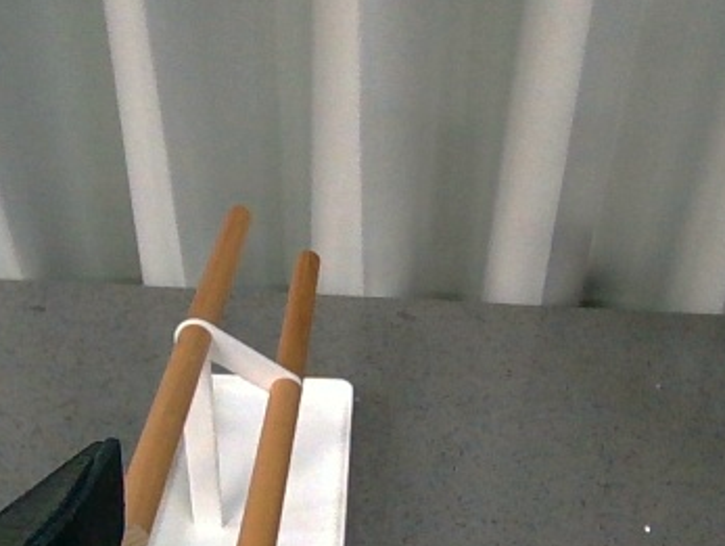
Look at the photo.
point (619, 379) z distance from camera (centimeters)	59.6
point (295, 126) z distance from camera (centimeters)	64.5
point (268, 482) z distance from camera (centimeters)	33.6
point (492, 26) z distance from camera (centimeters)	59.4
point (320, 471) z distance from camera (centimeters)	50.1
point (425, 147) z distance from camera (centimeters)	63.2
